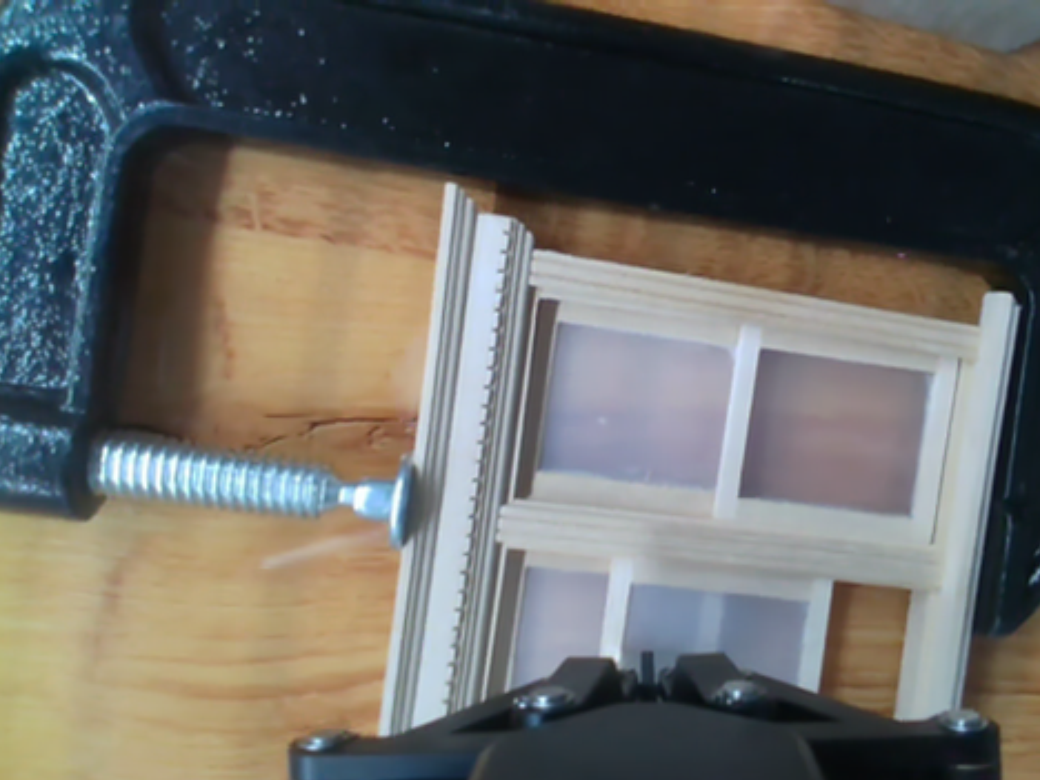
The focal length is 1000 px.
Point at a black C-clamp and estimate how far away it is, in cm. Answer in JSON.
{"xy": [607, 123], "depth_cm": 24.9}
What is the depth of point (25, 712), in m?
0.253
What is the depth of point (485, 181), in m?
0.246
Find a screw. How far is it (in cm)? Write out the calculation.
Position in the image: (243, 481)
Opposite edges: (87, 471), (409, 505)
Size in the image = √((409 - 87)² + (505 - 471)²) = 324 px
Physical size ≈ 7.2 cm
Distance = focal length · physical size / size in the image = 1000 · 7.2 / 324 = 22.2 cm
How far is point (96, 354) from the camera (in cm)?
22.7
